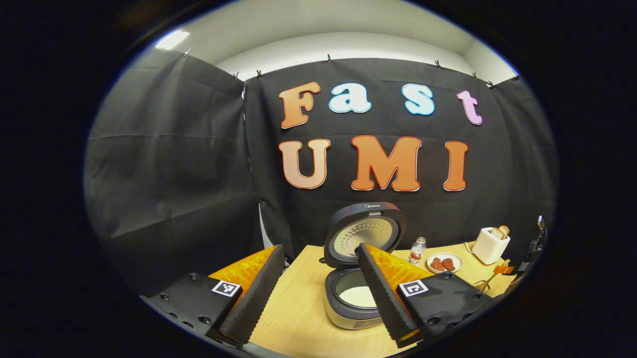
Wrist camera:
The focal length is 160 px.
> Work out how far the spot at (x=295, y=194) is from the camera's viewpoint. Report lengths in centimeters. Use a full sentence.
The spot at (x=295, y=194) is at a depth of 97.8 centimeters.
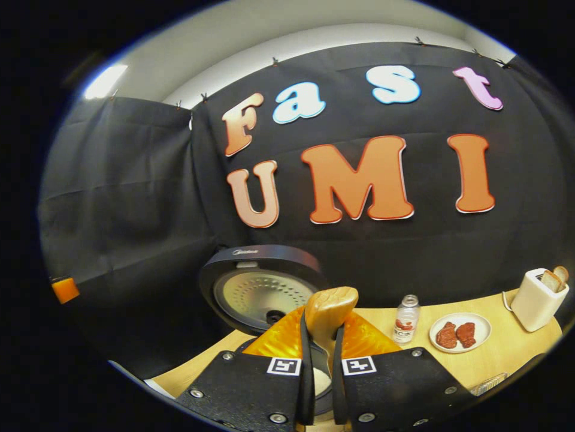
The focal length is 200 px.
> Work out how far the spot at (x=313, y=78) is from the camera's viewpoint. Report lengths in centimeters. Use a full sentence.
The spot at (x=313, y=78) is at a depth of 63.3 centimeters.
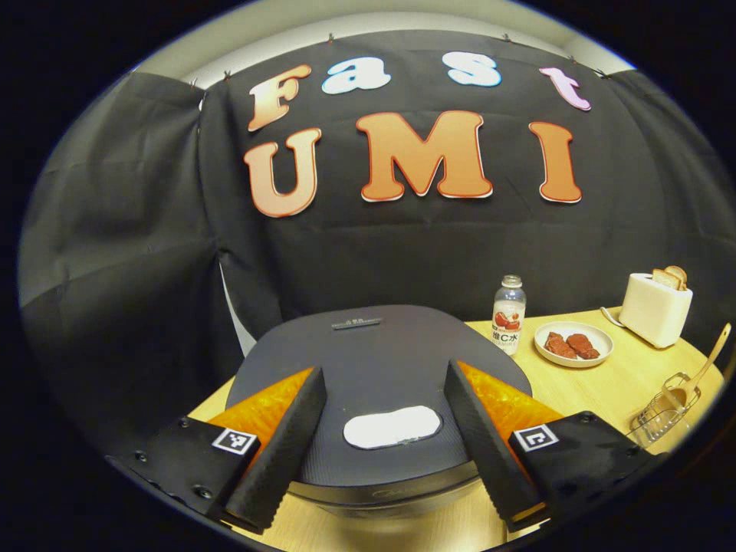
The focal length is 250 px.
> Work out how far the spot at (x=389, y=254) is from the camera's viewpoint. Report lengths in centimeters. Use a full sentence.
The spot at (x=389, y=254) is at a depth of 69.5 centimeters.
